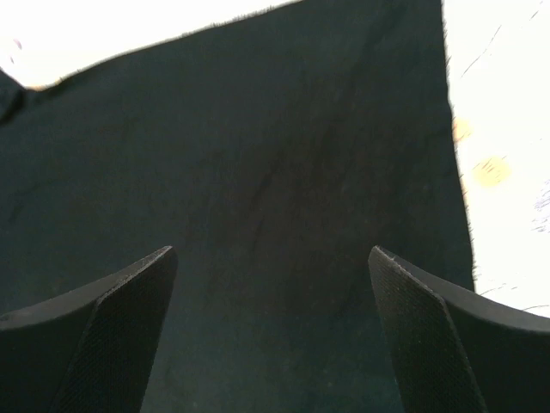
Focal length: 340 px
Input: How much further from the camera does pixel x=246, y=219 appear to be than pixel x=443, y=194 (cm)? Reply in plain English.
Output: It's 4.4 cm deeper.
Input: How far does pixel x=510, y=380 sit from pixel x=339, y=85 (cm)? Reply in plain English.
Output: Around 25.2 cm, point to point.
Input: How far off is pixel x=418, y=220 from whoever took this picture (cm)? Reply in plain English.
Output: Estimated at 25.1 cm.
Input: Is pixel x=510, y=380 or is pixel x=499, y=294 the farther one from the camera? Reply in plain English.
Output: Pixel x=499, y=294 is further.
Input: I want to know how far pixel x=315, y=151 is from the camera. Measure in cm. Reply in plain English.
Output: Around 27.7 cm.
